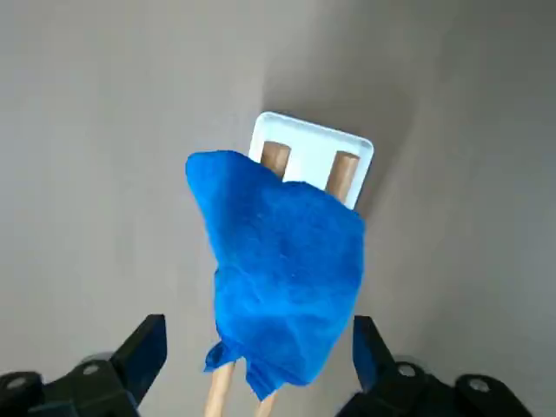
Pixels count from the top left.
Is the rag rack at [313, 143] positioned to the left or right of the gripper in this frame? right
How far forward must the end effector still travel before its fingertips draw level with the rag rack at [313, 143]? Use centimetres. 16.5 centimetres
